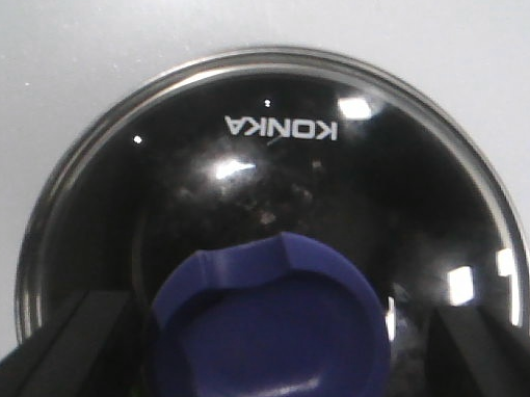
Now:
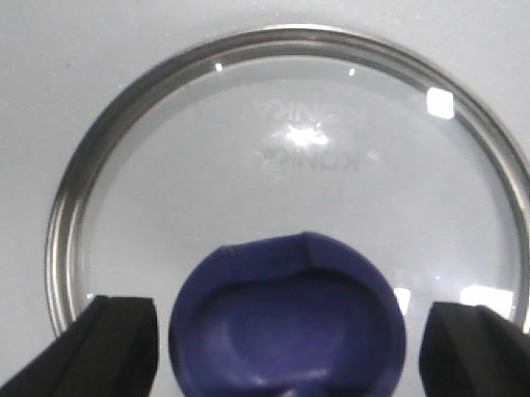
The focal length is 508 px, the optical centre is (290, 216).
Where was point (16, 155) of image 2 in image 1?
out of view
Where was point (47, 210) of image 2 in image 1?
out of view
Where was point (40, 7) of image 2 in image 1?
out of view
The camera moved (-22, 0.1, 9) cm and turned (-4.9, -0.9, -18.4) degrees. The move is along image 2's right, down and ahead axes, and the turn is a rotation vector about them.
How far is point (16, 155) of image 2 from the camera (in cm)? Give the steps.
In image 1: out of view, so can't triangulate
Depth ≈ 18.7 cm
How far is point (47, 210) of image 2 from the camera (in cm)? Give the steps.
In image 1: out of view, so can't triangulate
Depth ≈ 19.0 cm
